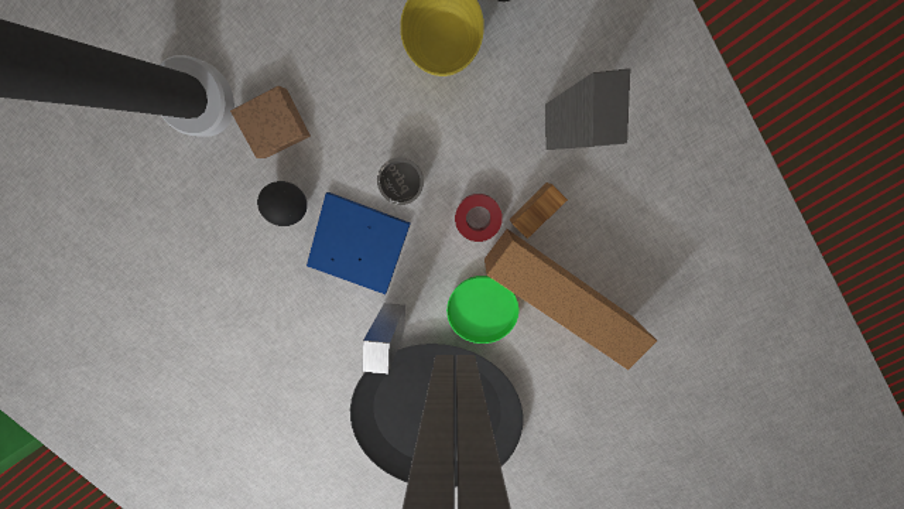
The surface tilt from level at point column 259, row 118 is 0 deg.
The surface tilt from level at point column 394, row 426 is 0 deg.
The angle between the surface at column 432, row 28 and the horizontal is 0 deg.
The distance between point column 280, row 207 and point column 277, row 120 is 10 cm.
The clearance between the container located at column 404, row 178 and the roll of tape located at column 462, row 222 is 5 cm.
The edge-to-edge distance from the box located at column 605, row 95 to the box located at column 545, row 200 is 4 cm.
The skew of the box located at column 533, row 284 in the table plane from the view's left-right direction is 34 deg.
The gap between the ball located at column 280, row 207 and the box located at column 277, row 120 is 3 cm.
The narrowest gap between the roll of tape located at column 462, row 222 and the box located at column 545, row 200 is 1 cm.
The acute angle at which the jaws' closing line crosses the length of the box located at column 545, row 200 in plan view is 46 deg.
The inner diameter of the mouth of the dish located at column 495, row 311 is 10 cm.
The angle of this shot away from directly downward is 16 deg.
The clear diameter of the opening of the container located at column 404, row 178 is 5 cm.
